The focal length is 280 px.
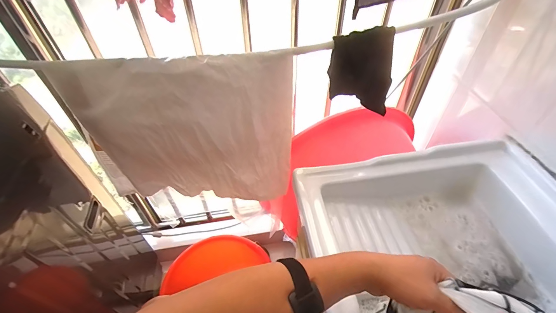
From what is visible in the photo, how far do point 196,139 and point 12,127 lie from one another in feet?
1.111

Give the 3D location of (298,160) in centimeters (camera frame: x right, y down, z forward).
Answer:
(6.0, 1.3, 83.6)

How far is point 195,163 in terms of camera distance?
26.44 inches

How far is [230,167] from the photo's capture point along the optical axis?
686 millimetres

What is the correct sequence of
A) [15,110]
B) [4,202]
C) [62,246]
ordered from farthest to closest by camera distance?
[62,246], [4,202], [15,110]

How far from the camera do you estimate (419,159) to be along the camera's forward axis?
0.656 meters

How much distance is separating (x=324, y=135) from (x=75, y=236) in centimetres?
103.5

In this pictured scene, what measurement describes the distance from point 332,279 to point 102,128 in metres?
0.575

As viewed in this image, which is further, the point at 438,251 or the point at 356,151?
the point at 356,151

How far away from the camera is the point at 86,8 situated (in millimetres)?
639

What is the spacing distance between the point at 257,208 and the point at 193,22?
0.775 metres

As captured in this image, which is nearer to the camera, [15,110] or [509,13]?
[15,110]

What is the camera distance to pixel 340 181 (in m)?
0.618

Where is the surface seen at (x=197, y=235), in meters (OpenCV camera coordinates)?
(-0.360, 0.353, 1.260)

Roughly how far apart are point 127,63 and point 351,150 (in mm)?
622

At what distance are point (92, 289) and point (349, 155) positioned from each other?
1.222 metres

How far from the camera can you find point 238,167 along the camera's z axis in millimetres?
692

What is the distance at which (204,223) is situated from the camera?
47.07 inches

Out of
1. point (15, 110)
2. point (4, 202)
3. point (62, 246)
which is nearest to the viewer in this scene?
point (15, 110)

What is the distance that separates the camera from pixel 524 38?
0.716 metres

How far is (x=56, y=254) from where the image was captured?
1100mm

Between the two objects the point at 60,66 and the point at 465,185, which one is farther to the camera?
the point at 465,185

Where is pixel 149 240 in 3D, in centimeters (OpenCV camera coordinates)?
(-54.2, 35.5, 119.1)
